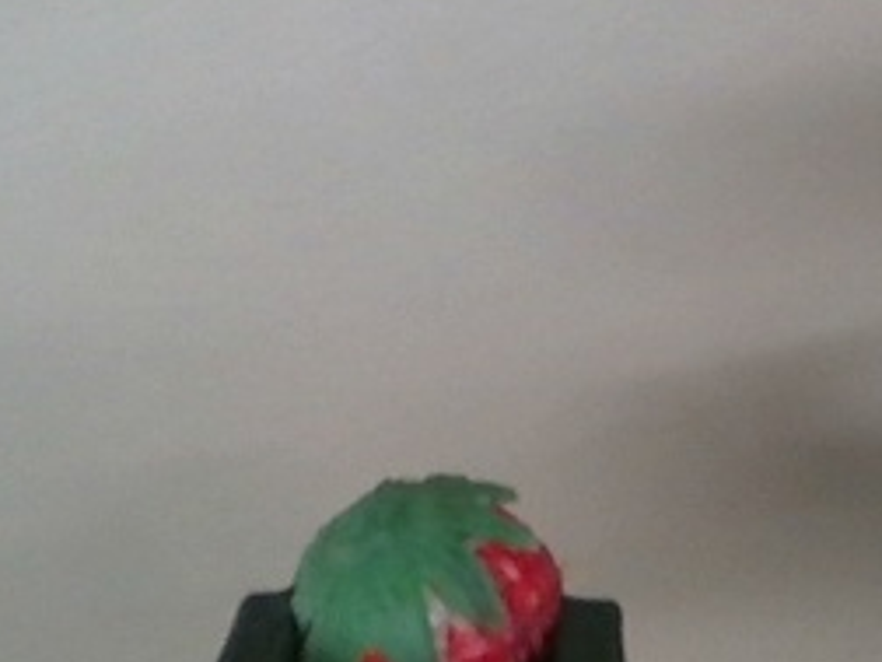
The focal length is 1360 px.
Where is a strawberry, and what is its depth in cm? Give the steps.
Location: (428, 597)
Endpoints: (299, 618), (554, 618)
Size in the image = 554 − 299 = 255 px
Physical size ≈ 2.8 cm
Depth = focal length × physical size / size in the image = 1360 × 2.8 / 255 = 14.9 cm
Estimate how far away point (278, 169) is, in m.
0.26
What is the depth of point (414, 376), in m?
0.26
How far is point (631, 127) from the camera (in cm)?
24.6
